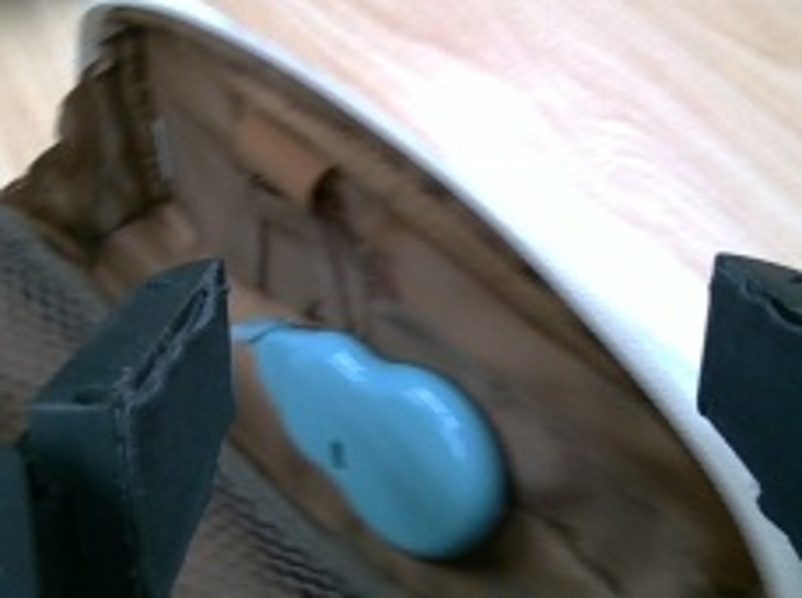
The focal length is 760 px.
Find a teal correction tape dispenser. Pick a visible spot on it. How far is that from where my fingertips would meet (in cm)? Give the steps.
Where the fingertips would meet: at (461, 295), depth ≈ 11.2 cm
Teal correction tape dispenser: at (383, 424), depth ≈ 19.4 cm
Forward = object depth − fingertip depth = 19.4 − 11.2 = 8.2 cm
Right of the fingertips ≈ -1.3 cm
Down from the fingertips ≈ 3.8 cm
Straight-line distance = √(forward² + right² + down²) = √(8.2² + (-1.3)² + 3.8²) = 9.1 cm
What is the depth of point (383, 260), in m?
0.180
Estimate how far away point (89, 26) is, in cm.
19.8
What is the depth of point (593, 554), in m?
0.180
